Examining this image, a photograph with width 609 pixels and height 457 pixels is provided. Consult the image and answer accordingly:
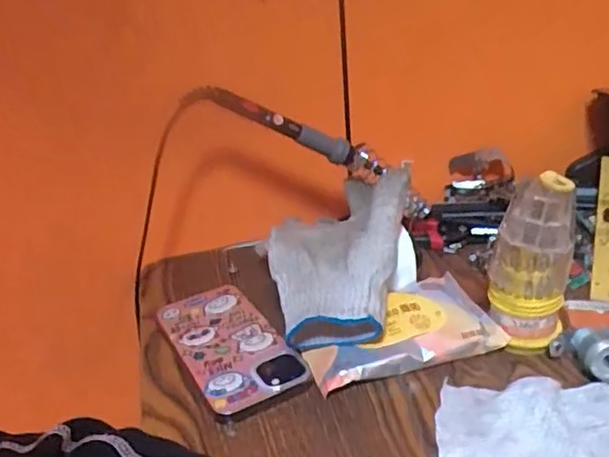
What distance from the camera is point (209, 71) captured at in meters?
0.424

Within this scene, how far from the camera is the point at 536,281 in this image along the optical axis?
40.7 centimetres

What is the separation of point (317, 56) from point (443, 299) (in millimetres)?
208

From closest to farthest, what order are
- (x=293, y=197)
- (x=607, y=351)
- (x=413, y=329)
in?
(x=607, y=351)
(x=413, y=329)
(x=293, y=197)

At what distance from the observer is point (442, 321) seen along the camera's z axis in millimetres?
435

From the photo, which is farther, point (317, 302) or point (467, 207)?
point (467, 207)

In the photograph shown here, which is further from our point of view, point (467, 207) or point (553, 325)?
point (467, 207)

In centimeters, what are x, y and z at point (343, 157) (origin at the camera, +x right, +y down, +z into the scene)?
(3.3, -6.0, 52.4)

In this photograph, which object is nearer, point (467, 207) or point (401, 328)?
point (401, 328)

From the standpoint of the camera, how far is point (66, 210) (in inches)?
22.99

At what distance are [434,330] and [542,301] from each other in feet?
0.242

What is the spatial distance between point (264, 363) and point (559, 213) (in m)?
0.220

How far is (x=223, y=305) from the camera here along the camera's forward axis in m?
0.508

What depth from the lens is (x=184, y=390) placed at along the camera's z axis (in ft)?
1.430

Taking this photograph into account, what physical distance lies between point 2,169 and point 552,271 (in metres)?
0.480

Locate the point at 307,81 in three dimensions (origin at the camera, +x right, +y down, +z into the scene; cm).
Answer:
(0.2, -10.3, 43.3)

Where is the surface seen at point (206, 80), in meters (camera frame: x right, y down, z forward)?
(-0.071, -0.107, 0.448)

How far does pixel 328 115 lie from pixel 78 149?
8.47 inches

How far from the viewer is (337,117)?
0.527 m

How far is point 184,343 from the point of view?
1.526ft

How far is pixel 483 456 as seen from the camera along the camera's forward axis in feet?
1.153

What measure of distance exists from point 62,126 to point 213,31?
23.4cm

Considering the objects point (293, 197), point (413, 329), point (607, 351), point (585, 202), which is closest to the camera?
point (607, 351)
